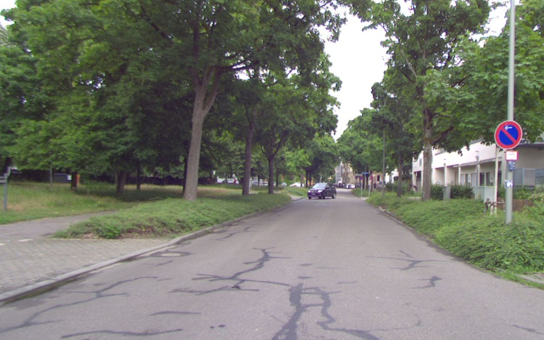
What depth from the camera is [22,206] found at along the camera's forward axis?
686 inches

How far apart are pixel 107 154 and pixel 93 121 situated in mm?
1980

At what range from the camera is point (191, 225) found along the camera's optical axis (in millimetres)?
14281

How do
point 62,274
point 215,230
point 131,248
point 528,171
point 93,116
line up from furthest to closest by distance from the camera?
point 528,171
point 93,116
point 215,230
point 131,248
point 62,274

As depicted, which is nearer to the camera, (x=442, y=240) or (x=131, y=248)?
(x=131, y=248)

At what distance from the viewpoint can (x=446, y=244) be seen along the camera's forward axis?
11647 millimetres

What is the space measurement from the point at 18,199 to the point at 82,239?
9.96 m

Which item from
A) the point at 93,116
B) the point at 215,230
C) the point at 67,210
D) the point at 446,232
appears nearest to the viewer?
the point at 446,232

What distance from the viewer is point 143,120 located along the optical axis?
906 inches

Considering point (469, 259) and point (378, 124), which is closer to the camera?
point (469, 259)

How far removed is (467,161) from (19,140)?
36.4 m

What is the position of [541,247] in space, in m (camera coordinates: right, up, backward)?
(4.96, -1.36, -8.27)

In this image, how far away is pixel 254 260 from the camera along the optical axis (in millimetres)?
9005

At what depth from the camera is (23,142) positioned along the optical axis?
2320cm

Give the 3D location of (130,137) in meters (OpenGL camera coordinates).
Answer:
(-6.61, 1.47, -22.64)

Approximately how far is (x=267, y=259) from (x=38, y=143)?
1876cm

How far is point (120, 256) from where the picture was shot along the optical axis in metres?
9.36

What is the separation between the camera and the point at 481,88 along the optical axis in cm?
1297

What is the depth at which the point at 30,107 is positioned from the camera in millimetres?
29559

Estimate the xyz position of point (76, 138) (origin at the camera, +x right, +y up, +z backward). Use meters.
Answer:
(-9.28, 1.44, -23.07)

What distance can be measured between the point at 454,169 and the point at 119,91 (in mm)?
39007

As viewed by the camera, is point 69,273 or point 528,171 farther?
point 528,171

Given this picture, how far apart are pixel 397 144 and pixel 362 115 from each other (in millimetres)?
24994
